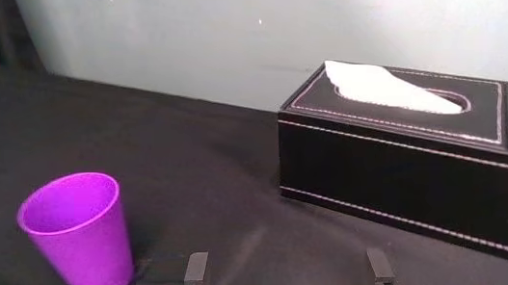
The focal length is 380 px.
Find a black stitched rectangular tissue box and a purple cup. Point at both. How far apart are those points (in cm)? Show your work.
Black stitched rectangular tissue box: at (474, 177), depth ≈ 27.1 cm
Purple cup: at (71, 218), depth ≈ 29.3 cm
Difference across the image ≈ 30.2 cm
Depth difference = 29.3 - 27.1 = 2.2 cm
Total distance = √(difference across the image² + depth difference²) = √(30.2² + 2.2²) = 30.3 cm
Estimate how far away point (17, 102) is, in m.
0.594
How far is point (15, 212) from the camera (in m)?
0.374
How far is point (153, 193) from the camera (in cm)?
38.8
